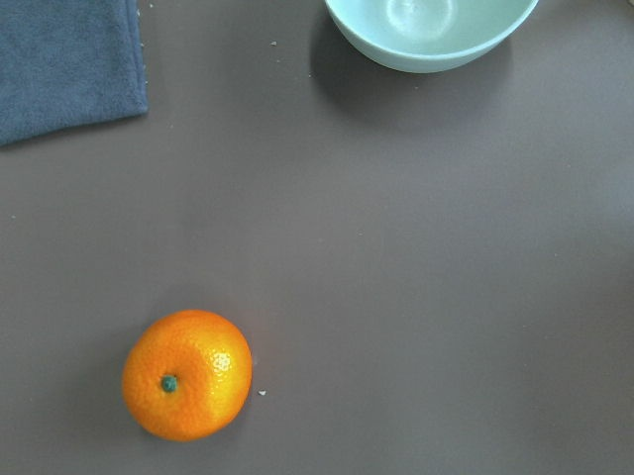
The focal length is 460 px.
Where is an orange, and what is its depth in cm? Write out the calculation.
Pixel: (185, 381)
Edge pixels: (133, 348), (243, 402)
Size in the image = √((243 − 133)² + (402 − 348)²) = 123 px
True size ≈ 6.9 cm
Depth = focal length × true size ÷ size in the image = 460 × 6.9 ÷ 123 = 25.8 cm
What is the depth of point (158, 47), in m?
0.332
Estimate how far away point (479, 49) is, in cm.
25.4
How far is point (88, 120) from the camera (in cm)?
32.0
